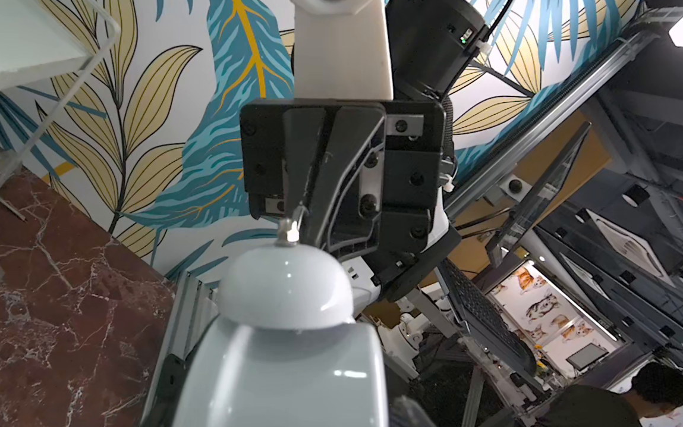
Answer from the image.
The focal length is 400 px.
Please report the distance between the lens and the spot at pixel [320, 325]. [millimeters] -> 95
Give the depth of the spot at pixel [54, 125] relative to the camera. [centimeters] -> 62.3
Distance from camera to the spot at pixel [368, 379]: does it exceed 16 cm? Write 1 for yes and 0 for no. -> 0
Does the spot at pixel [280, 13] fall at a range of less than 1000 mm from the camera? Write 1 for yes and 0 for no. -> 1
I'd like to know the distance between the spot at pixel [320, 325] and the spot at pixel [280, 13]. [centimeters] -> 64.1
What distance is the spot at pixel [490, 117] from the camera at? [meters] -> 0.793
